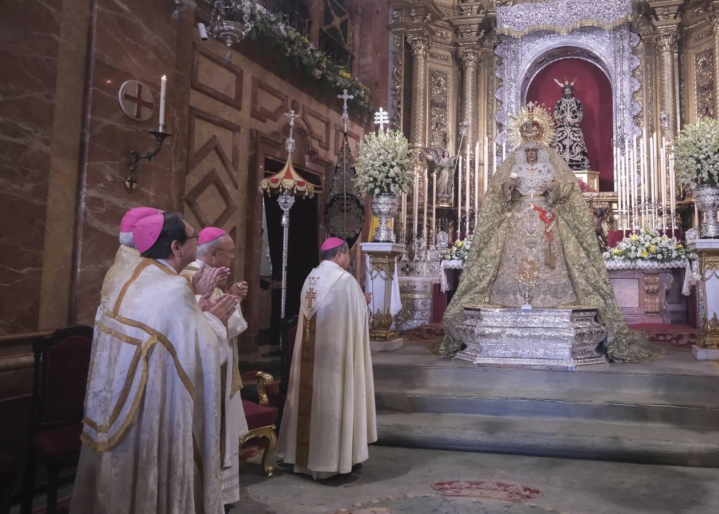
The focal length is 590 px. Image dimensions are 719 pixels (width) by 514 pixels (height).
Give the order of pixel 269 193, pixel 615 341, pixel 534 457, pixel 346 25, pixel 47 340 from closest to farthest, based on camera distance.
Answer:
pixel 47 340, pixel 534 457, pixel 615 341, pixel 269 193, pixel 346 25

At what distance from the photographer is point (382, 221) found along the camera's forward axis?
7.34 m

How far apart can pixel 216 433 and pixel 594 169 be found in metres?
11.2

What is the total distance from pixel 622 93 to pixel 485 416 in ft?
28.9

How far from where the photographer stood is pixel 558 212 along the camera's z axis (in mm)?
6766

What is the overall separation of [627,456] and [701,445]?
1.67ft

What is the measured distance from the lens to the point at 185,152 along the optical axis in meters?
6.28

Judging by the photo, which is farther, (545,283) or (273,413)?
(545,283)

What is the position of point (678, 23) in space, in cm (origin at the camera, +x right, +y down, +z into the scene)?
(592, -433, 1099)

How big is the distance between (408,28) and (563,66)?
3437mm

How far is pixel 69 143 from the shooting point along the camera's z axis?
4613mm

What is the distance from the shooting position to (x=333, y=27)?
10266 mm

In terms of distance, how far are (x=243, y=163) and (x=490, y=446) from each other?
4.57 meters

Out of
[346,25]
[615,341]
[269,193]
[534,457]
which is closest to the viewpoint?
[534,457]

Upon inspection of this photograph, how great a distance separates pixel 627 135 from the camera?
11.4 metres

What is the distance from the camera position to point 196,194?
6.53m

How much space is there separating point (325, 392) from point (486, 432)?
4.92ft

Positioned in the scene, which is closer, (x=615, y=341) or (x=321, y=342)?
(x=321, y=342)

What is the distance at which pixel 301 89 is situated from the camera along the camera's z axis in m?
8.70

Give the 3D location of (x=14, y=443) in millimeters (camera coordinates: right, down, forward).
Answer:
(-2324, 1256, 3988)

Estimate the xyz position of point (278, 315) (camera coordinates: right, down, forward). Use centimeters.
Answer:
(-120, 87, 875)

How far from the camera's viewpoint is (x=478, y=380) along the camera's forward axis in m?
5.60

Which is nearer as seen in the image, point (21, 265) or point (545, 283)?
point (21, 265)
